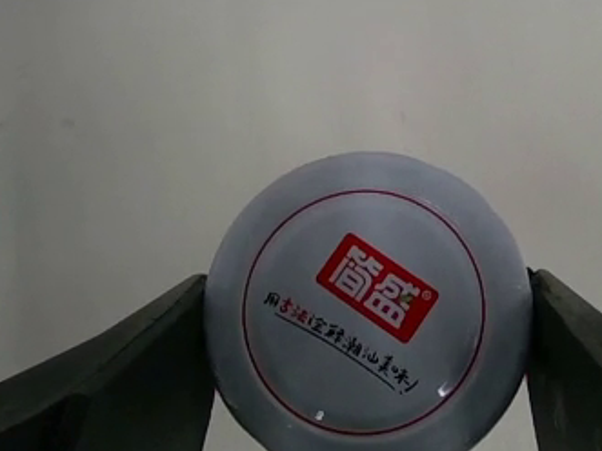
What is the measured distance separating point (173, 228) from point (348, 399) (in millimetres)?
139

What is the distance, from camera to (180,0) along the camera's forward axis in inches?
10.44

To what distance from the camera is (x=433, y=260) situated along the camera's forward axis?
0.123 metres

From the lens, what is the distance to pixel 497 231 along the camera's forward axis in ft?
0.418

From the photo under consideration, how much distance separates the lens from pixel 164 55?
0.261 m

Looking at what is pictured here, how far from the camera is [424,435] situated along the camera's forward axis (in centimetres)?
11.7

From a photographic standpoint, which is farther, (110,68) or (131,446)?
(110,68)

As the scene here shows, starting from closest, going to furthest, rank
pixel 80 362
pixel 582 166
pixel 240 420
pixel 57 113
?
pixel 80 362 → pixel 240 420 → pixel 582 166 → pixel 57 113

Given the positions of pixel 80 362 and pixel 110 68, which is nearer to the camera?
pixel 80 362

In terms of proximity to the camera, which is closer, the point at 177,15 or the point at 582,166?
the point at 582,166

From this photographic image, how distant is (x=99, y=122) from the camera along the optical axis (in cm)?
26.0

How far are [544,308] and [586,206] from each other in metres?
0.109

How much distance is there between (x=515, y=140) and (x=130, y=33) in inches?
5.63

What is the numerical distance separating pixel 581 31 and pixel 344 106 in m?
0.084

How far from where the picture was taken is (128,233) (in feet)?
0.815

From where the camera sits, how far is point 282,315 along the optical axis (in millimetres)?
124

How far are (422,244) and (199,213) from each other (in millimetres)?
133

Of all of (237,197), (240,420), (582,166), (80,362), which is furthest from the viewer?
(237,197)

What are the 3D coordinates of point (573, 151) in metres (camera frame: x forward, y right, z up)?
(0.222, 0.088, 0.024)

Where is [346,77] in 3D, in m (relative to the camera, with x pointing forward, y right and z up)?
(0.245, 0.016, 0.051)

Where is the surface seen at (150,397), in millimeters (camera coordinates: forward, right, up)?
(110, -22, -25)

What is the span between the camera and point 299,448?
0.120m
